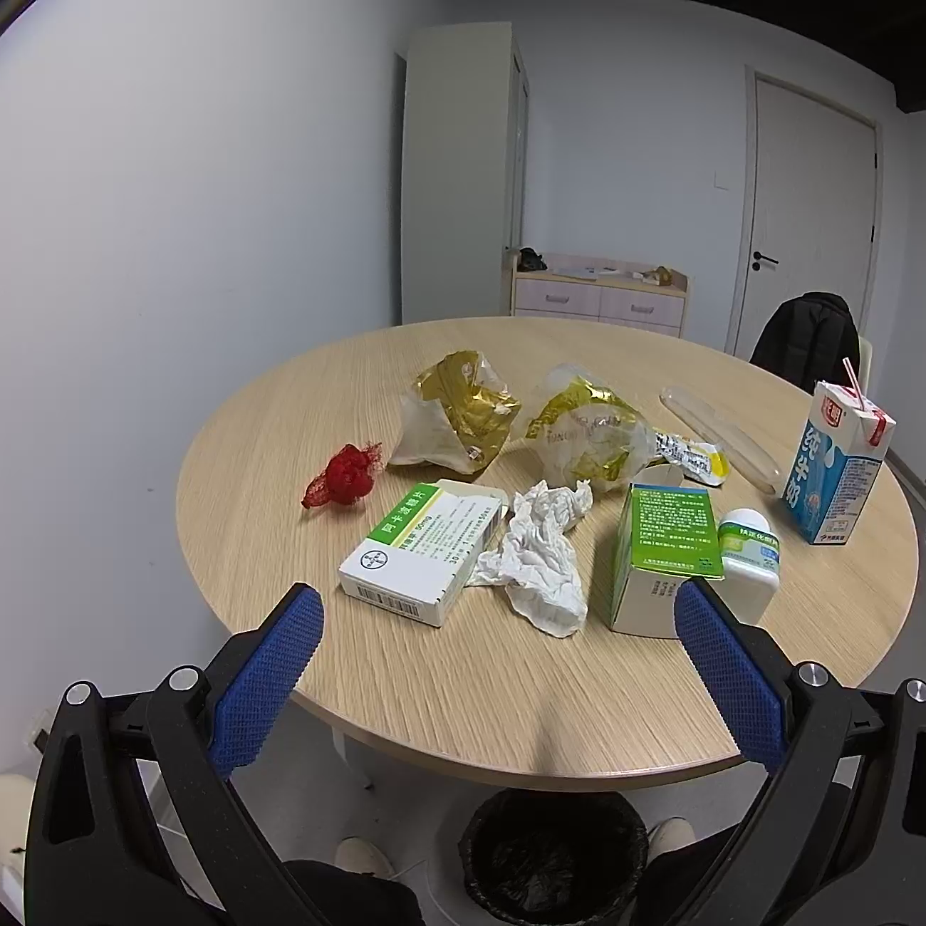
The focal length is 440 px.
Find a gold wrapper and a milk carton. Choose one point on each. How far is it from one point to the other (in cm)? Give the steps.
Gold wrapper: at (479, 413), depth ~ 40.0 cm
Milk carton: at (847, 439), depth ~ 22.2 cm
Difference in the image plane ~ 25.2 cm
Depth difference = 40.0 - 22.2 = 17.8 cm
Distance = sqrt(difference in the image plane**2 + depth difference**2) = sqrt(25.2**2 + 17.8**2) = 30.9 cm
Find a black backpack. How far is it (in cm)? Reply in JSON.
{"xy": [803, 345], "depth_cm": 93.7}
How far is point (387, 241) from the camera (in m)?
1.434
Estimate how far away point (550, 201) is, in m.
2.001
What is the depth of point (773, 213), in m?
1.766
